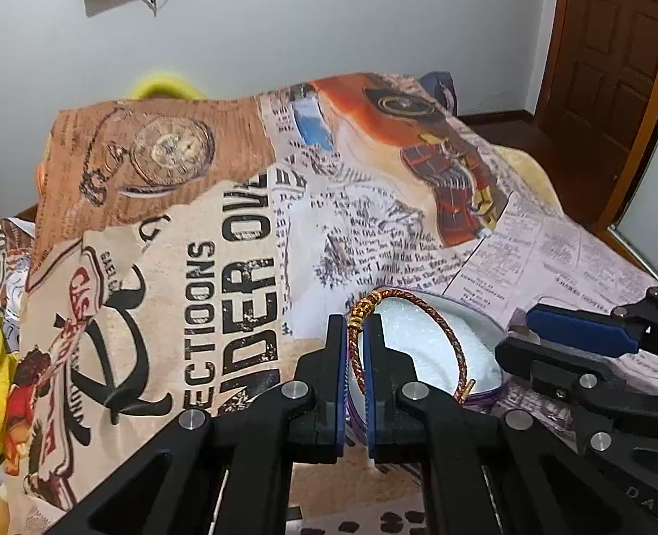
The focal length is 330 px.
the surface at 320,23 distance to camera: 103.6 cm
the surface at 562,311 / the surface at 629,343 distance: 3.8 cm
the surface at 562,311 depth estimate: 12.6 cm
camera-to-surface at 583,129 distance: 135.1 cm
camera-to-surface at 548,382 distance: 10.0 cm
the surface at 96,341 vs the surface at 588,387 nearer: The surface at 588,387
